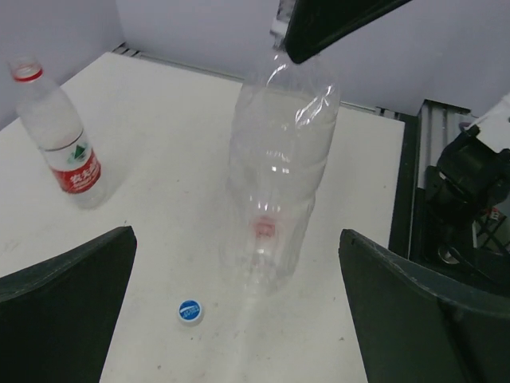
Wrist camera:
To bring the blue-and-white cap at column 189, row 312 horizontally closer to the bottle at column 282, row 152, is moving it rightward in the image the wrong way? No
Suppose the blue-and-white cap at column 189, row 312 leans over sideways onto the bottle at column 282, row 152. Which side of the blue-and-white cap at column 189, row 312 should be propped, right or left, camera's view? Right
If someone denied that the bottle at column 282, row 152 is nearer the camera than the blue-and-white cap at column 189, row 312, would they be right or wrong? Wrong
